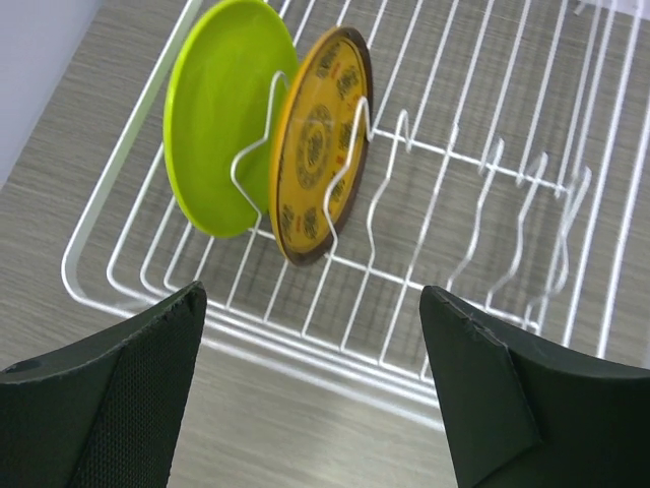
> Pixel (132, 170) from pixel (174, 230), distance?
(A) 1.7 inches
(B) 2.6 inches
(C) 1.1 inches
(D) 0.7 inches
(B)
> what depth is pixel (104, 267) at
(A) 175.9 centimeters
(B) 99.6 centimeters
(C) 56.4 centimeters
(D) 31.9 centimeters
(D)
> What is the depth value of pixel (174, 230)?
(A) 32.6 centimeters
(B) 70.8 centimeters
(A)
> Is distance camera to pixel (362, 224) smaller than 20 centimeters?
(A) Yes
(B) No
(B)
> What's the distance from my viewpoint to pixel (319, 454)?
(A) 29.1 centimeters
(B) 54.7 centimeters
(A)
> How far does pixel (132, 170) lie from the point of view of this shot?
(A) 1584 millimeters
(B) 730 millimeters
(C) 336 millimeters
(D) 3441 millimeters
(C)
